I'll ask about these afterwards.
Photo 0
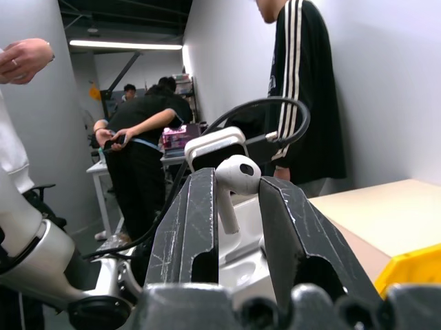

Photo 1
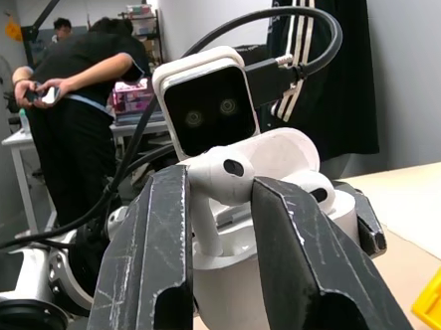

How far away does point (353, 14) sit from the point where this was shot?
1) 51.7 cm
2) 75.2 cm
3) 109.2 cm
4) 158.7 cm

3

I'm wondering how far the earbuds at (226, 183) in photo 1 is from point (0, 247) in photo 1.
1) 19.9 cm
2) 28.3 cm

2

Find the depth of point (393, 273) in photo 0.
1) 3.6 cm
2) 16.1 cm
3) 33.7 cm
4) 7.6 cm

3

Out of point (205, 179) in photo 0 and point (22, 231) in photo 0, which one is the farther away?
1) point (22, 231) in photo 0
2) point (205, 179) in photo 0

1

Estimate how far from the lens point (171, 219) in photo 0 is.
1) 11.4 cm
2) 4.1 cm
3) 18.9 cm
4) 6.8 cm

4

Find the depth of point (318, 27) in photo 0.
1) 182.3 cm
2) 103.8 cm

2

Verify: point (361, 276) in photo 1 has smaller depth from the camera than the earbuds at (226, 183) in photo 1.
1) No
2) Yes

2

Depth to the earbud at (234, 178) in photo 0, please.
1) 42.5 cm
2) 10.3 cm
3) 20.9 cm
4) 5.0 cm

2

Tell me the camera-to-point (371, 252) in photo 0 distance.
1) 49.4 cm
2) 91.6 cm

1

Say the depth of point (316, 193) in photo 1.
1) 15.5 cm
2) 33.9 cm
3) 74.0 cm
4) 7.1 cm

1

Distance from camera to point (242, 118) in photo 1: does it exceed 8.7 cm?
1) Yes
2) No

1

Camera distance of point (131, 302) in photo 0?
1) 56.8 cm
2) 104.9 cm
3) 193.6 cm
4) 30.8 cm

4

